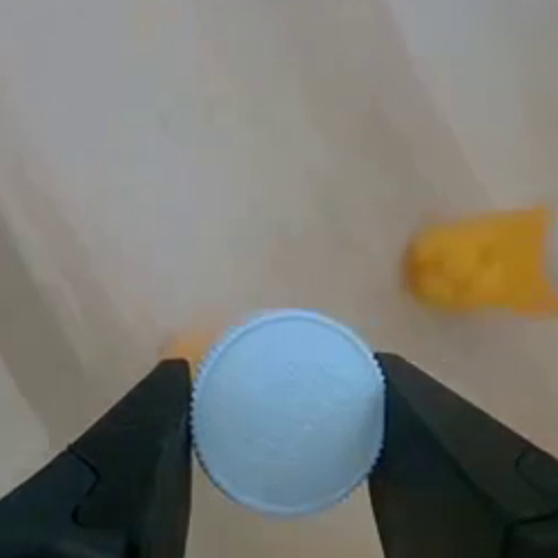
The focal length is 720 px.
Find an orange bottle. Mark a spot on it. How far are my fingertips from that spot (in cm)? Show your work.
Where the fingertips would meet: at (271, 390), depth ≈ 10.9 cm
Orange bottle: at (286, 411), depth ≈ 9.4 cm
Ahead = object depth − fingertip depth = 9.4 − 10.9 = -1.5 cm
Right of the fingertips ≈ 0.1 cm
Down from the fingertips ≈ 0.0 cm
Straight-line distance = √(ahead² + right² + down²) = √((-1.5)² + 0.1² + 0.0²) = 1.5 cm
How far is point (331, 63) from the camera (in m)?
0.174
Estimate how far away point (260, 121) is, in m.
0.170
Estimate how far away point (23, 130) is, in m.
0.159
